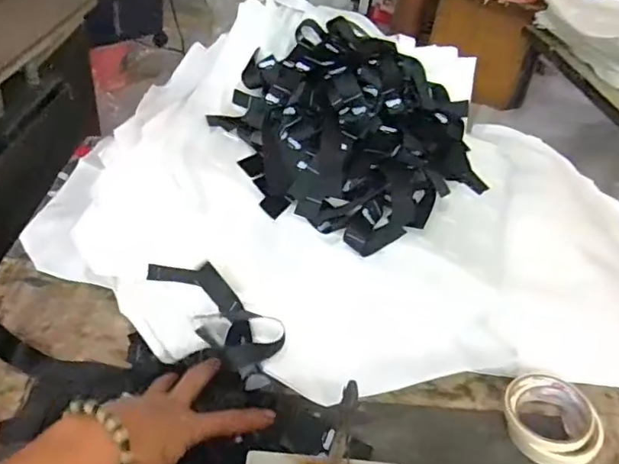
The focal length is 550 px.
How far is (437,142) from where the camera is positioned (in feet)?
2.467

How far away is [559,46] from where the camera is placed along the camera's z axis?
1497 millimetres

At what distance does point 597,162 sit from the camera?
153.6 cm

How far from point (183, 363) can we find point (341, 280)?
18.5cm

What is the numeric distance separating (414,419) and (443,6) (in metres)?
1.555

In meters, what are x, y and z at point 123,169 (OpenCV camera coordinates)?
(-0.213, -0.071, 0.626)

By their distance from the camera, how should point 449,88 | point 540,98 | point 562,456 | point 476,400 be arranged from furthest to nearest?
point 540,98, point 449,88, point 476,400, point 562,456

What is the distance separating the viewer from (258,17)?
2.613 ft

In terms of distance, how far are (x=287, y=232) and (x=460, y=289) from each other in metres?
0.206

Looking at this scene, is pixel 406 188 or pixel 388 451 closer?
pixel 388 451

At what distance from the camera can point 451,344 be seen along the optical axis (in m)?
0.600

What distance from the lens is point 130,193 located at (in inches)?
24.39

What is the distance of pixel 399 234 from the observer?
0.620 meters

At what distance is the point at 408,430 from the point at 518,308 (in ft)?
0.638

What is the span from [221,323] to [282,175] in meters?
0.181

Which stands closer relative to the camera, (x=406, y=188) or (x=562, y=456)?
(x=562, y=456)

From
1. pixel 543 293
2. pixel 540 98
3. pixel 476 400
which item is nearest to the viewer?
pixel 476 400

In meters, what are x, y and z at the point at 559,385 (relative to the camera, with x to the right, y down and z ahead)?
(0.267, 0.163, 0.588)

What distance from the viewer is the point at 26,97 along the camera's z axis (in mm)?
818

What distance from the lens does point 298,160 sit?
0.639 m

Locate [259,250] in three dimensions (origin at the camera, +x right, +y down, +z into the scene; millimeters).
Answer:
(-55, 20, 603)

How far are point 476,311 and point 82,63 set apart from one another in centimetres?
108.2
